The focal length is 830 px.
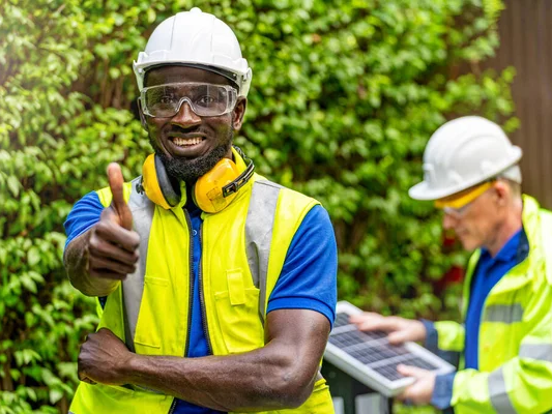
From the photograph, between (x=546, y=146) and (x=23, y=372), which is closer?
(x=23, y=372)

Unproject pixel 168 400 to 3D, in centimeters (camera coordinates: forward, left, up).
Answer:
(225, 29, -52)

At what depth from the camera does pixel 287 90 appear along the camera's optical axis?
428cm

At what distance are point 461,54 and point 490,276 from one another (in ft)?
7.30

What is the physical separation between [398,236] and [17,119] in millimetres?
2692

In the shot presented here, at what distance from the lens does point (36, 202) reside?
10.5 feet

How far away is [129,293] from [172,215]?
25 cm

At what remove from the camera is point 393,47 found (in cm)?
496

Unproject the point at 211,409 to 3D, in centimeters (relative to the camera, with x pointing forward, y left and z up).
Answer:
(225, 17, -55)

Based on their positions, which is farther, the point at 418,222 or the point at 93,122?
the point at 418,222

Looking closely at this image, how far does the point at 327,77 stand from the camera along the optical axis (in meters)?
4.51

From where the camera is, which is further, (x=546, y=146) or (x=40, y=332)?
(x=546, y=146)

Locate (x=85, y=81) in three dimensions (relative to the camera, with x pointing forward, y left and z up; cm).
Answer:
(349, 80, 53)

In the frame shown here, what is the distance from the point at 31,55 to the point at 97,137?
0.42m

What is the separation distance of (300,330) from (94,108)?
5.52 ft

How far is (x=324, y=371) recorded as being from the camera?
3.27m

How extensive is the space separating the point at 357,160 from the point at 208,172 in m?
2.63

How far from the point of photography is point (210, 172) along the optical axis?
2307mm

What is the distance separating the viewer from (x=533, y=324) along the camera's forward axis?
3.22 meters

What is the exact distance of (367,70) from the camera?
4.86m

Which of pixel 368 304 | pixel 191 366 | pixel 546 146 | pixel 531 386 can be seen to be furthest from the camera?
pixel 546 146

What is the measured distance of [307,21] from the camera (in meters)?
4.36

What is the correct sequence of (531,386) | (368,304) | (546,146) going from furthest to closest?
(546,146) → (368,304) → (531,386)
